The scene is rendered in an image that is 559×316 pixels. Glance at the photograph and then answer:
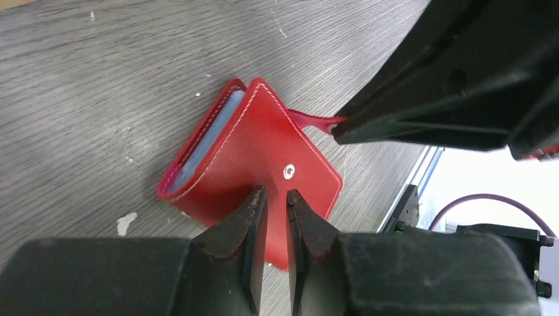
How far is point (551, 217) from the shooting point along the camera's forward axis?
20.71 inches

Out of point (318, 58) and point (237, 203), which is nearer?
point (237, 203)

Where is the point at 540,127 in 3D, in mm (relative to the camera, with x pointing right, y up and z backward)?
(93, 12, -100)

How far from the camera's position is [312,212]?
0.11 metres

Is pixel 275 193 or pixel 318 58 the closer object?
pixel 275 193

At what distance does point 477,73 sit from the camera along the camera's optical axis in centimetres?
8.3

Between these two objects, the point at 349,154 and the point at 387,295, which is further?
the point at 349,154

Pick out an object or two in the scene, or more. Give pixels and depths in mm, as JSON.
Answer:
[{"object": "metal snap stud", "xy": [289, 172], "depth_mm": 162}]

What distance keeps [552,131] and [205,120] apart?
136 millimetres

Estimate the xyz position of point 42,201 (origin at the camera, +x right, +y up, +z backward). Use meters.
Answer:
(-0.083, -0.014, -0.098)

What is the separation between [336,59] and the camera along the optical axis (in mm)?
235

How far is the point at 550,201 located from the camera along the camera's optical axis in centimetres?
51.5

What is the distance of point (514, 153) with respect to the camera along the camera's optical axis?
0.12 metres

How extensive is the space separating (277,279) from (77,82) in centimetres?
16.9

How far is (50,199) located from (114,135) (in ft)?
0.10

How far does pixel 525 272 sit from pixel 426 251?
31.5 centimetres

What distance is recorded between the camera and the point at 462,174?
1.935 ft

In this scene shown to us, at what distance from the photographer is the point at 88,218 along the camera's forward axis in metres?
0.11
